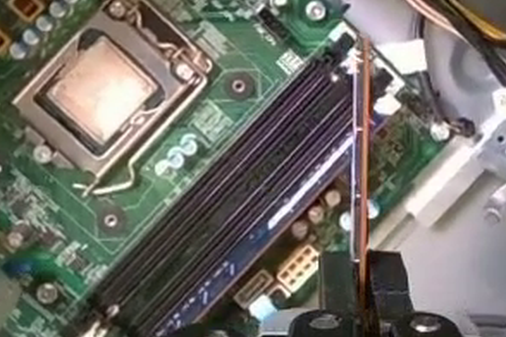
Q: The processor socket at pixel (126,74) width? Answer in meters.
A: Just about 0.066m.
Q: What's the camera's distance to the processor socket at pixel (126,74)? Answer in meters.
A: 0.266m or so.
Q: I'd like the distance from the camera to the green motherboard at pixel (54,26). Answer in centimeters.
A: Approximately 26.5cm.
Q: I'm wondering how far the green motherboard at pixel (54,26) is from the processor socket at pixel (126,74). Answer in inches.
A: The distance is about 1.3in.
